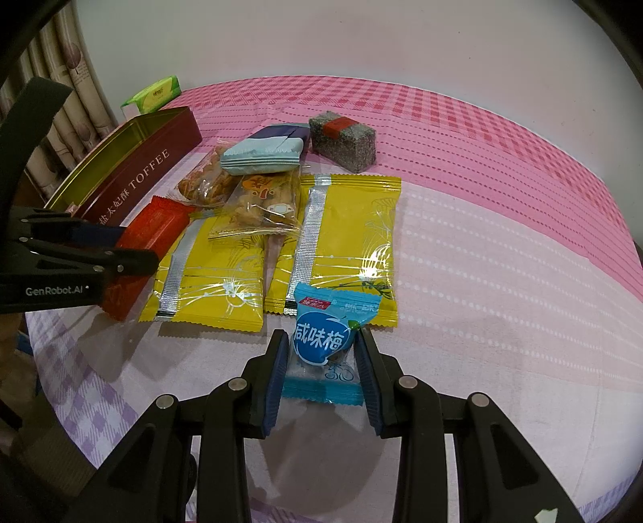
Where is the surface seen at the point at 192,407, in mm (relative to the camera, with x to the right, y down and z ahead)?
(-43, 45, 66)

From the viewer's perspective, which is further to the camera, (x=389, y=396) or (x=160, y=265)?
(x=160, y=265)

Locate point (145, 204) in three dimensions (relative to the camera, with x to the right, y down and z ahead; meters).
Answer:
(-0.180, -0.071, 0.203)

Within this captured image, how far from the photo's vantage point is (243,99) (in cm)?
32.3

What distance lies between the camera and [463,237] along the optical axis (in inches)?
6.18

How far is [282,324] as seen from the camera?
0.437 feet

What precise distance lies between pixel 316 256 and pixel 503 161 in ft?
0.841

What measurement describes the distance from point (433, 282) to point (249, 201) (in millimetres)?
122

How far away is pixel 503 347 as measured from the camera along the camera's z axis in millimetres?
116

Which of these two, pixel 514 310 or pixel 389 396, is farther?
pixel 514 310

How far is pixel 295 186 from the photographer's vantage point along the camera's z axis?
155 millimetres

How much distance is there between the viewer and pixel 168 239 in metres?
0.159

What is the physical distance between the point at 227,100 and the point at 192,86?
267 millimetres

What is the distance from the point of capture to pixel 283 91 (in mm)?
322

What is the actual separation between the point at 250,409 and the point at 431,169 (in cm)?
22.5

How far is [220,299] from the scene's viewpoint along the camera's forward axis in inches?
4.80

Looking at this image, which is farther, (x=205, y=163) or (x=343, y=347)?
(x=205, y=163)

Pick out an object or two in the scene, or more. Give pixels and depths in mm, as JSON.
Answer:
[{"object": "blue plum candy wrapper", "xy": [326, 342], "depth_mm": 101}]
